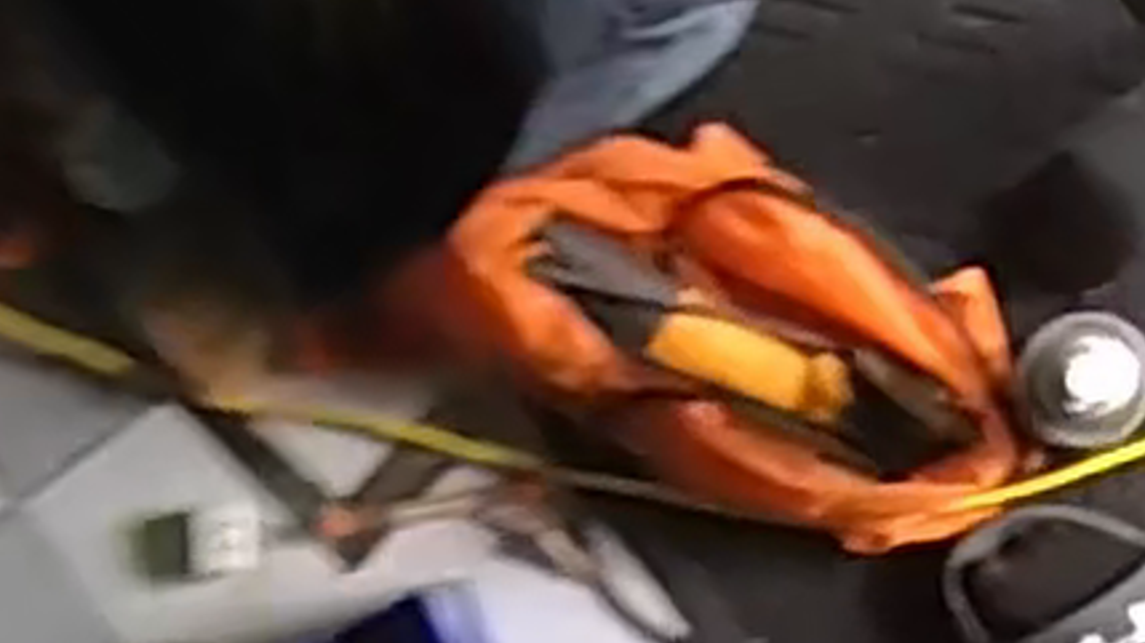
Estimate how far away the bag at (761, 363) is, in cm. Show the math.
Endpoints: (487, 191), (1012, 490)
True size: about 33.1 cm
Size in pixels = sqrt((1012 - 487)^2 + (490 - 191)^2) = 604 px
Focal length: about 2120 px
Depth = focal length * true size / size in pixels = 2120 * 33.1 / 604 = 116.2 cm
